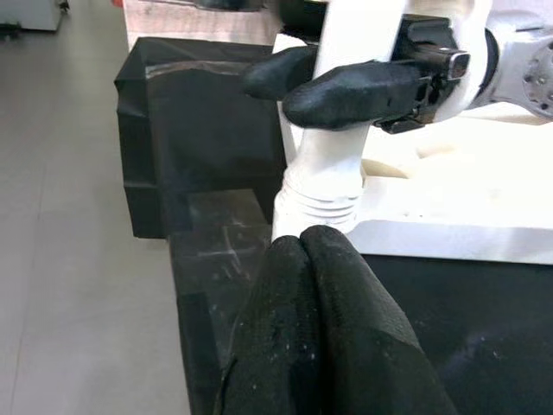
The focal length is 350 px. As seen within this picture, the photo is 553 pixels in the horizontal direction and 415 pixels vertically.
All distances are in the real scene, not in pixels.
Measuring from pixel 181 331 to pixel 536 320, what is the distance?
263 millimetres

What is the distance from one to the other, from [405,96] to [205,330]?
0.582ft

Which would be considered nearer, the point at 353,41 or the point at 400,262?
the point at 353,41

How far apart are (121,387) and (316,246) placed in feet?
2.809

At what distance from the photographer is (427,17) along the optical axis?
0.175 meters

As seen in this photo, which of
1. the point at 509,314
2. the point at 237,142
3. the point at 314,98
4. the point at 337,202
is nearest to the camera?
the point at 314,98

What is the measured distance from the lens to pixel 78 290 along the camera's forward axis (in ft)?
3.025

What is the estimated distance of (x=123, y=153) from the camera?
795mm

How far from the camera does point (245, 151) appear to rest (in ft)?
1.185

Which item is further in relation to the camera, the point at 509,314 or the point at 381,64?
the point at 509,314

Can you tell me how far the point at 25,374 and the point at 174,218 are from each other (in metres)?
0.746

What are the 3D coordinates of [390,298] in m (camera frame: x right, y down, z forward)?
(0.022, 0.018, 0.070)

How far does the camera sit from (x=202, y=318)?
229mm

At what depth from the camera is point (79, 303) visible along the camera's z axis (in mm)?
895

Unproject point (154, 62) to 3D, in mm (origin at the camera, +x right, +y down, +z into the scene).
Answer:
(-184, -208, 503)

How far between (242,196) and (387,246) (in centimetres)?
13.3

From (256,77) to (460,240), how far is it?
201 mm

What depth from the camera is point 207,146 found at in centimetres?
35.2

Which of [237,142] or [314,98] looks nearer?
[314,98]

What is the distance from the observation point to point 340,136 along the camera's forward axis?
0.181m

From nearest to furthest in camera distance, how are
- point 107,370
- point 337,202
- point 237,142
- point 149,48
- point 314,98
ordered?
point 314,98
point 337,202
point 237,142
point 149,48
point 107,370

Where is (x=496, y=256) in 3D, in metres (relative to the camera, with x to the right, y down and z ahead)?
(0.179, 0.041, 0.294)

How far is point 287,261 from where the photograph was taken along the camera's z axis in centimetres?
7.8
